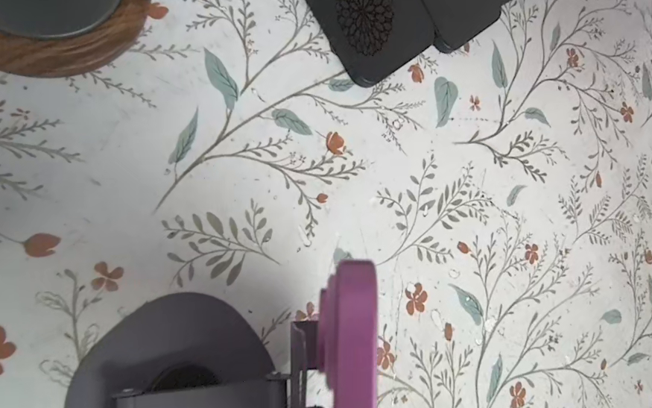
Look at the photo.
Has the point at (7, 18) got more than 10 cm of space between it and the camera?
Yep.
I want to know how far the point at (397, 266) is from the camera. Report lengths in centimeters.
28.0
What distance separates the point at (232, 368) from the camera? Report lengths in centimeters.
22.7
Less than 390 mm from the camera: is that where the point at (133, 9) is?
Yep.
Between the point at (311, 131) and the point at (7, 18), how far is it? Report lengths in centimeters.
13.5
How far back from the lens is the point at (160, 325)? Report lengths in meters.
0.217
